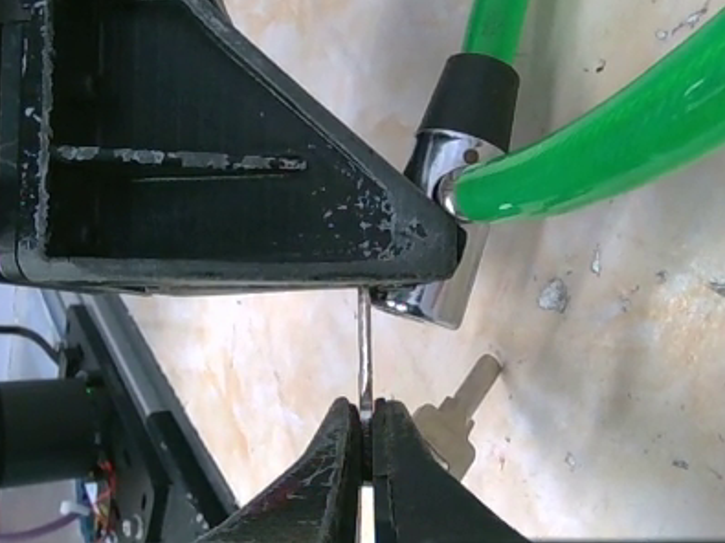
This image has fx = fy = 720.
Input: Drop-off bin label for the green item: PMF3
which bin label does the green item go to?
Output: The green item goes to the bin labelled PMF3.
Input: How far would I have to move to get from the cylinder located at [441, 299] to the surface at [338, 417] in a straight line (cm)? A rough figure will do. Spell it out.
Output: Four centimetres
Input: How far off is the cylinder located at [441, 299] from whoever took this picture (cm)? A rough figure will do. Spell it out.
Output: Fifteen centimetres
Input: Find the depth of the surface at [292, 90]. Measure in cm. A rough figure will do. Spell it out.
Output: Fifteen centimetres
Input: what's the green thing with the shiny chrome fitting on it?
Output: a cable lock
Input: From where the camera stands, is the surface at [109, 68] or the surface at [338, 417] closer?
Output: The surface at [338, 417]
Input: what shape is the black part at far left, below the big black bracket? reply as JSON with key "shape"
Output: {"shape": "cylinder"}
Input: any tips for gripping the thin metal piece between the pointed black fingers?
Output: Keep a light, steady pinch on it so it doesn't twist or slip out of the fingertips.
